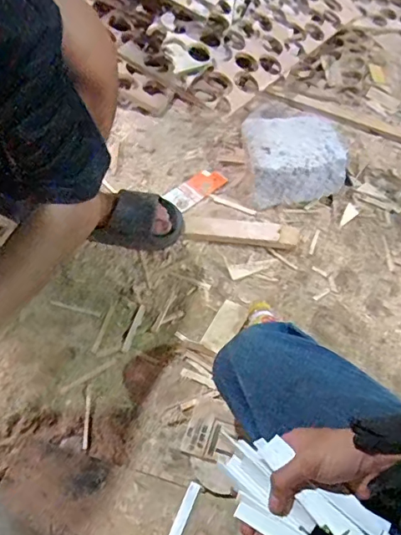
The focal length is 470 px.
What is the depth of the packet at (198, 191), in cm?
96.2
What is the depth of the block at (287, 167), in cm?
97.0
